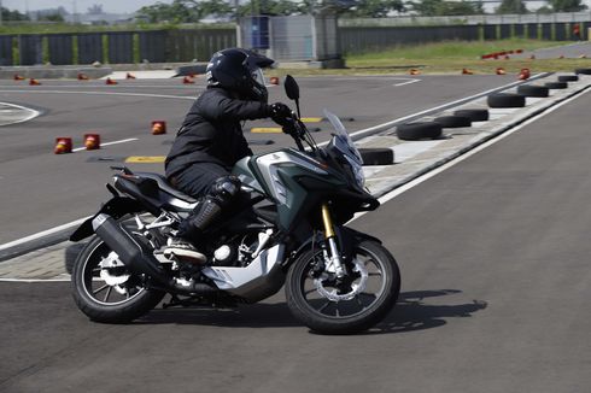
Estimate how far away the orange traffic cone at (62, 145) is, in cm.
2076.6
